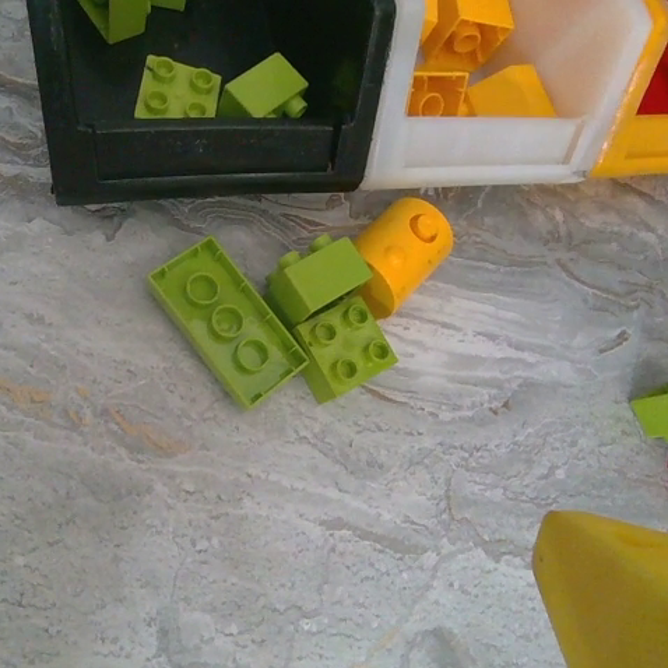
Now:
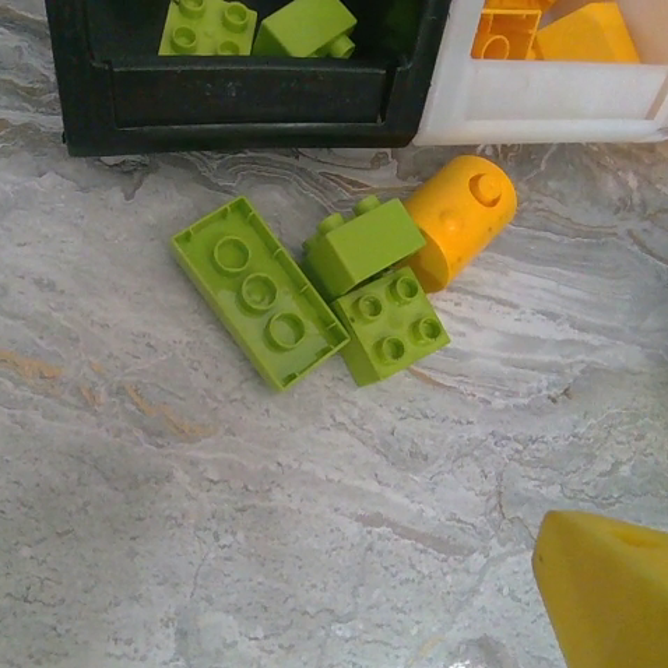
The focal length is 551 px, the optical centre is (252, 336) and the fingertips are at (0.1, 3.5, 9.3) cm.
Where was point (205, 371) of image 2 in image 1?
[180, 393]
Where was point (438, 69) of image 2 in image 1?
[377, 125]
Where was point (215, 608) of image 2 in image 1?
[193, 608]
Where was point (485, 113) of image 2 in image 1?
[421, 162]
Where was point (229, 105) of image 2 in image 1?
[198, 159]
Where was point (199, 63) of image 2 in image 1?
[170, 125]
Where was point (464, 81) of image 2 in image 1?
[401, 135]
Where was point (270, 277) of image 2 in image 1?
[237, 308]
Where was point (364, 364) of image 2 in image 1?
[321, 383]
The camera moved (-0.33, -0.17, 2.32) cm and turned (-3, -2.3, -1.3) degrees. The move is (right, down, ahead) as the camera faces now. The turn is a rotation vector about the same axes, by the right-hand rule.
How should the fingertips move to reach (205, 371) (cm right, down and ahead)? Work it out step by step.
In image 1: (180, 393)
Lens distortion: small
With the camera's turn undone = (180, 393) rotated by (3, 2.3, 1.3) degrees = (202, 362)
Shift in y = 362 - 371 = -9 px, too small to triangulate
Depth by eye: about 19.0 cm
Right of the camera = (x - centre x) * depth / focal length = (205 - 252) * 19.0 / 551 = -1.6 cm
Down from the camera = (y - centre y) * depth / focal length = (371 - 336) * 19.0 / 551 = 1.2 cm
Offset = (right, down, depth) - fingertips = (-1.6, 1.2, 19.0) - (0.1, 3.5, 9.3) = (-1.7, -2.3, 9.7) cm
Between the fingers? no
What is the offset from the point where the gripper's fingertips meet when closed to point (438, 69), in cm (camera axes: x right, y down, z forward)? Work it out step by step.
In image 1: (377, 125)
Lens distortion: small
With the camera's turn undone = (377, 125) rotated by (3, 2.3, 1.3) degrees = (409, 92)
Shift in x = 409 - 438 = -29 px
Pixels from centre = 409 - 252 = 157 px
Depth = (focal length * move right - pixels from centre * move ahead) / shift = (551 * (-0.33) - 157 * 2.32) / (-29) = (-181.83 - 364.24) / (-29) = -546.07 / (-29) = 18.8 cm
Right of the camera = (x - centre x) * depth / focal length = (438 - 252) * 18.8 / 551 = 6.3 cm
Down from the camera = (y - centre y) * depth / focal length = (69 - 336) * 18.8 / 551 = -9.1 cm
Offset = (right, down, depth) - fingertips = (6.3, -9.1, 18.8) - (0.1, 3.5, 9.3) = (6.2, -12.6, 9.5) cm
Between the fingers? no
